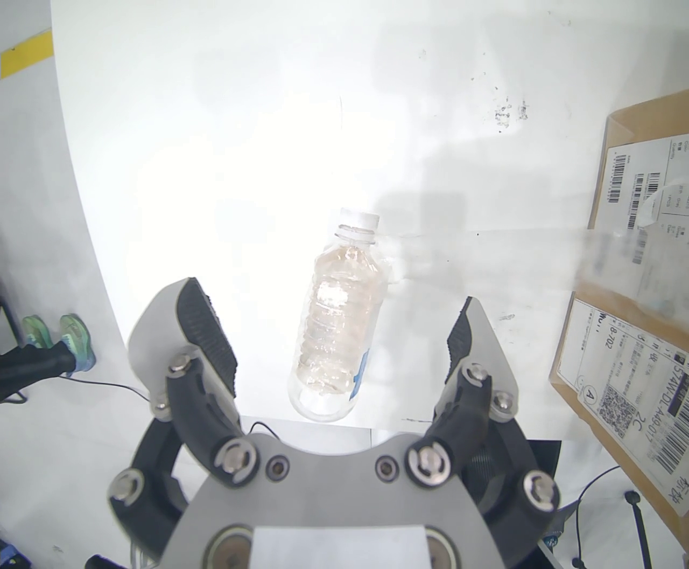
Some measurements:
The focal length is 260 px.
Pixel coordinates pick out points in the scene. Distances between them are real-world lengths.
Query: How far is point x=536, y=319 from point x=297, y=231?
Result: 23.6cm
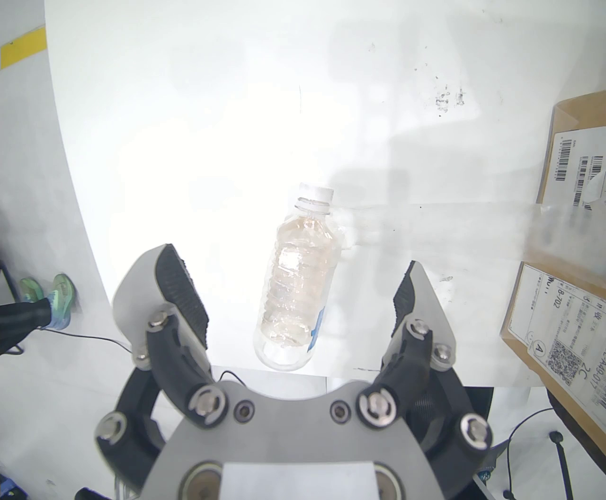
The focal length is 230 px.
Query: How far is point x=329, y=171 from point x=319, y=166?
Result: 1.1cm
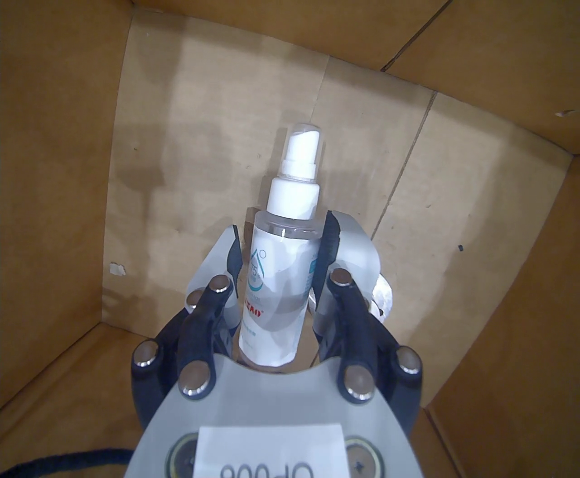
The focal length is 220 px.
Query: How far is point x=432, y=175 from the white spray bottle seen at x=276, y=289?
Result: 11.4cm
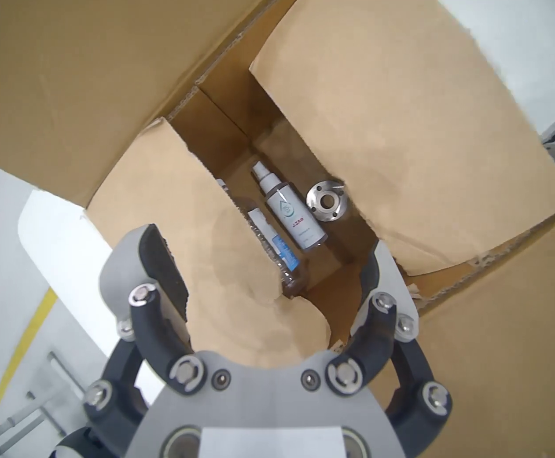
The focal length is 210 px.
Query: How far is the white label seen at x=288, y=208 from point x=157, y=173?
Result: 14.3cm
